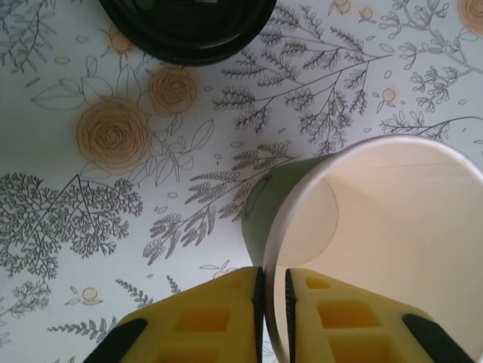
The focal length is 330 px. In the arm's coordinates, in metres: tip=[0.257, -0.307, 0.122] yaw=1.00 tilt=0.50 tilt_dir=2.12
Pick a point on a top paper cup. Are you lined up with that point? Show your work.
Top paper cup: pixel (394, 215)
Where the gripper would land: (234, 220)
Gap right in the picture ≈ 0.066 m
Gap up in the picture ≈ 0.009 m
Picture right, in the arm's axes = (cos(yaw), sin(yaw)) = (cos(1.00), sin(1.00)) = (0.540, 0.841)
Picture up, in the arm's axes = (-sin(yaw), cos(yaw)) = (-0.841, 0.540)
Move = gap right × picture right + gap up × picture up = 0.066 × (0.540, 0.841) + 0.009 × (-0.841, 0.540) = (0.028, 0.060) m
Target = tip + move = (0.257, -0.307) + (0.028, 0.060) = (0.285, -0.247) m
Distance to move = √(0.028² + 0.060²) = 0.066 m
Lined up (within 0.02 m)? 0.066 ≥ 0.02, so no
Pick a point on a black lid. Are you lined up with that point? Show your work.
Black lid: pixel (191, 13)
Where the gripper would land: (234, 220)
Gap right in the picture ≈ -0.023 m
Gap up in the picture ≈ 0.114 m
Picture right, in the arm's axes = (cos(yaw), sin(yaw)) = (cos(1.00), sin(1.00)) = (0.540, 0.841)
Picture up, in the arm's axes = (-sin(yaw), cos(yaw)) = (-0.841, 0.540)
Move = gap right × picture right + gap up × picture up = -0.023 × (0.540, 0.841) + 0.114 × (-0.841, 0.540) = (-0.108, 0.042) m
Target = tip + move = (0.257, -0.307) + (-0.108, 0.042) = (0.149, -0.265) m
Distance to move = √((-0.108)² + 0.042²) = 0.116 m
Lined up (within 0.02 m)? 0.116 ≥ 0.02, so no
